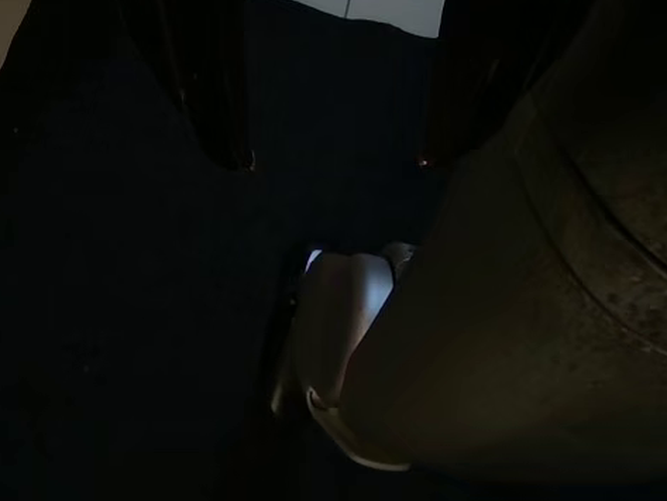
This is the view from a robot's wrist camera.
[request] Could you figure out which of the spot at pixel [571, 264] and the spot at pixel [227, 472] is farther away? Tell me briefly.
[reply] The spot at pixel [227, 472] is more distant.
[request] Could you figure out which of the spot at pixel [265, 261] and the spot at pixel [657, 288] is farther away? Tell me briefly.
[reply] The spot at pixel [265, 261] is more distant.
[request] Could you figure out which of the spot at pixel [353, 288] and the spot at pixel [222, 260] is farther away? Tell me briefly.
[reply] The spot at pixel [222, 260] is more distant.
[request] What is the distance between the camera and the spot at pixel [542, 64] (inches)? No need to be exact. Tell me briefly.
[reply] Roughly 4 in from the viewpoint.
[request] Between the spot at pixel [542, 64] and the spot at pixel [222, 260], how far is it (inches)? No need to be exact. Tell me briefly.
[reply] The distance is about 22 in.
